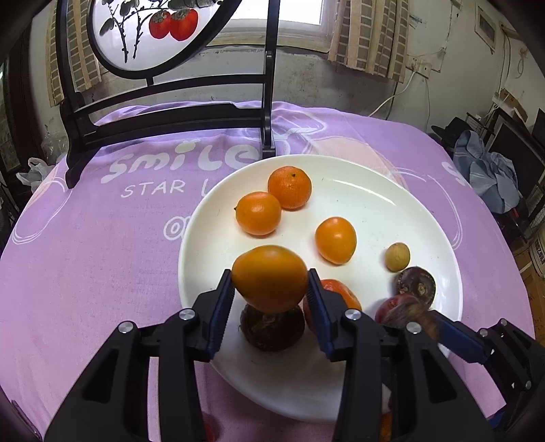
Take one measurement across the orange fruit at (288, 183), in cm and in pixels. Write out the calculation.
True size: about 4.4 cm
Endpoints: (276, 169), (305, 203)
Apparent size = sqrt((305 - 276)^2 + (203 - 169)^2) = 45 px
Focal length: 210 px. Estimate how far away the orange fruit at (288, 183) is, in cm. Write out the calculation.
Distance from the camera = focal length * true size / apparent size = 210 * 4.4 / 45 = 20.5 cm
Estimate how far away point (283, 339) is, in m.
0.12
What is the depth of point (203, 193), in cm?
22.0
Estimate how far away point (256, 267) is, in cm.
10.0
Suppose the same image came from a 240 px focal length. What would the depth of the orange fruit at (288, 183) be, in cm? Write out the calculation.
Distance from the camera = focal length * true size / apparent size = 240 * 4.4 / 45 = 23.5 cm
